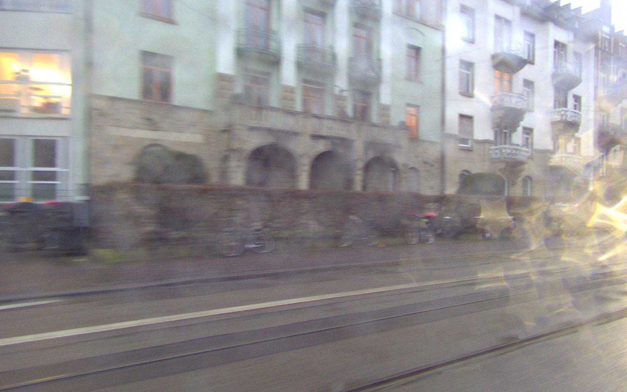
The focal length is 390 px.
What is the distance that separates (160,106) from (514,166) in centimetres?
2436

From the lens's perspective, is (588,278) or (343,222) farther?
(343,222)

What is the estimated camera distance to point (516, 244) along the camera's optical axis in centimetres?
1478

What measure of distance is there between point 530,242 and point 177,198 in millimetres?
13639

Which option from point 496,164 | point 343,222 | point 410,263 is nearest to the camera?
point 410,263

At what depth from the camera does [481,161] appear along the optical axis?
1071 inches

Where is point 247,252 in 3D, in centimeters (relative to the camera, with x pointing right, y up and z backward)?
(-188, -154, -1083)

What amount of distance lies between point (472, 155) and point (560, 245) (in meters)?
12.2

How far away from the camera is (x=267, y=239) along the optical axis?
11.6 m

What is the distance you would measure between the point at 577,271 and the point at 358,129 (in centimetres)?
1131

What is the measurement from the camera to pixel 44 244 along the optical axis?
11483mm

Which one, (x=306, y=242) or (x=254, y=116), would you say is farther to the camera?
(x=254, y=116)

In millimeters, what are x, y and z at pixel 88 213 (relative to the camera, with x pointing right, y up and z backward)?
(-5597, -424, -9311)

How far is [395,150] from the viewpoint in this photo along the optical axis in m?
20.2

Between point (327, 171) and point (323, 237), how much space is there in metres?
7.28

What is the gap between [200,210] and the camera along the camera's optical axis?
10.7 metres

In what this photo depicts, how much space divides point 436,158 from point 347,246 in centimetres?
1450

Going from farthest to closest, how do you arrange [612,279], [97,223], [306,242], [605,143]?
[605,143] → [306,242] → [97,223] → [612,279]

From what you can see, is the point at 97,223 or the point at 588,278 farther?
the point at 97,223

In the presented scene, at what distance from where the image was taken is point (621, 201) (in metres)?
28.2

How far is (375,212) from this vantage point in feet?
46.6

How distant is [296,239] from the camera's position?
1215 centimetres

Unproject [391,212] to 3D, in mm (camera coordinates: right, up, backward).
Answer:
(2971, -610, -14996)
